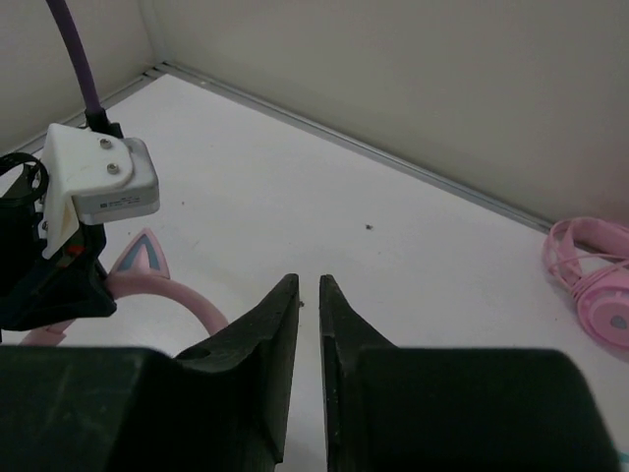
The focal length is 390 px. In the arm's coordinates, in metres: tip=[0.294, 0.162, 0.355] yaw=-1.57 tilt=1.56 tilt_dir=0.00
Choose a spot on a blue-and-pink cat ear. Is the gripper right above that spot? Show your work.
Blue-and-pink cat ear: at (142, 258)
Where the gripper would land: (305, 452)
Error right in the picture ~ -0.136 m
Error up in the picture ~ 0.102 m
Picture right, in the arm's axes = (cos(yaw), sin(yaw)) = (cos(-1.57), sin(-1.57)) = (0.001, -1.000)
Picture up, in the arm's axes = (-sin(yaw), cos(yaw)) = (1.000, 0.001)
Move = error right * picture right + error up * picture up = -0.136 * (0.001, -1.000) + 0.102 * (1.000, 0.001) = (0.102, 0.136) m
Goal = tip + move = (0.294, 0.162) + (0.102, 0.136) = (0.396, 0.298) m
Distance to move = sqrt(0.102**2 + 0.136**2) = 0.170 m
Lined up (within 0.02 m)? 0.170 >= 0.02, so no
